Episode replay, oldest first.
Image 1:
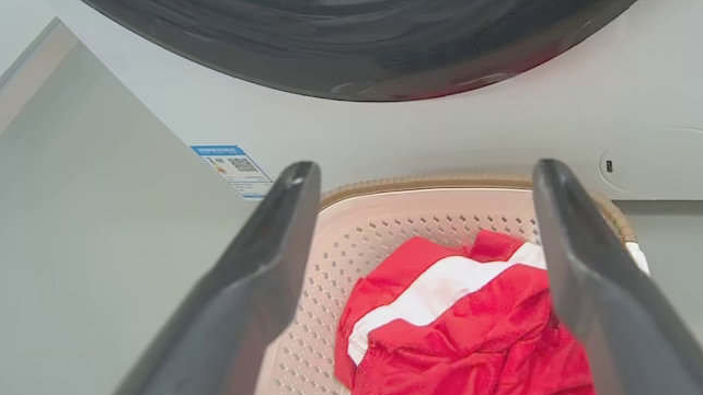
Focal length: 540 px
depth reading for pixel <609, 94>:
15.0 in.
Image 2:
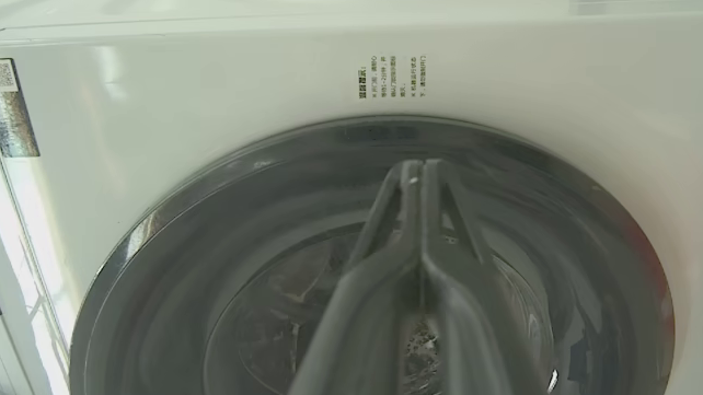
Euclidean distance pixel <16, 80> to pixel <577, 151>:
15.1 in.
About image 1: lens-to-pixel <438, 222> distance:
18.8 in.
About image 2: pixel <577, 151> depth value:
15.2 in.
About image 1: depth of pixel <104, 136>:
39.6 in.
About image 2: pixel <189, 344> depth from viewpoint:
18.3 in.
